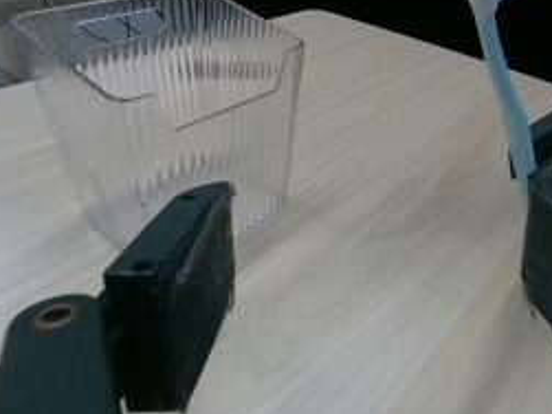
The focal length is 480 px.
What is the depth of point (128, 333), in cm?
6.6
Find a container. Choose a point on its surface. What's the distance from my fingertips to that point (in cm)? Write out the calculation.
Where the fingertips would meet: at (383, 210), depth ≈ 11.4 cm
Container: at (166, 71), depth ≈ 28.9 cm
Ahead = object depth − fingertip depth = 28.9 − 11.4 = 17.5 cm
Right of the fingertips ≈ -11.7 cm
Down from the fingertips ≈ -7.2 cm
Total distance = √(ahead² + right² + down²) = √(17.5² + (-11.7)² + (-7.2)²) = 22.2 cm
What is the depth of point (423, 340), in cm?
23.4
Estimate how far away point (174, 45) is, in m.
0.288
